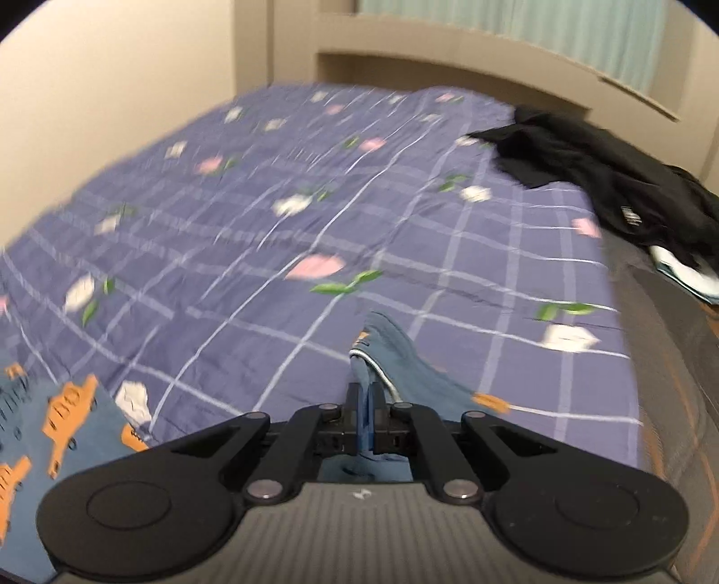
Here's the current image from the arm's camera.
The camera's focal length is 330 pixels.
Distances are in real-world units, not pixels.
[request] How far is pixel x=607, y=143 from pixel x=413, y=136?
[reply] 44.1 centimeters.
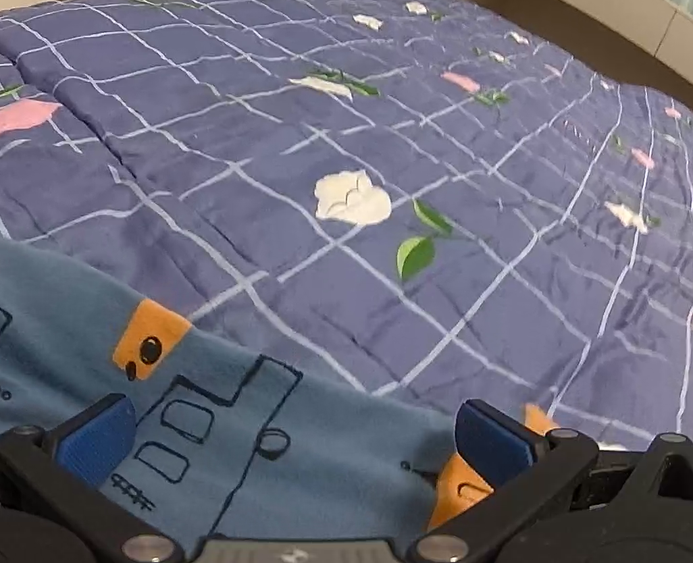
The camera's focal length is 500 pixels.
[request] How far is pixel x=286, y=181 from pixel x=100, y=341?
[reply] 14.0 centimeters.
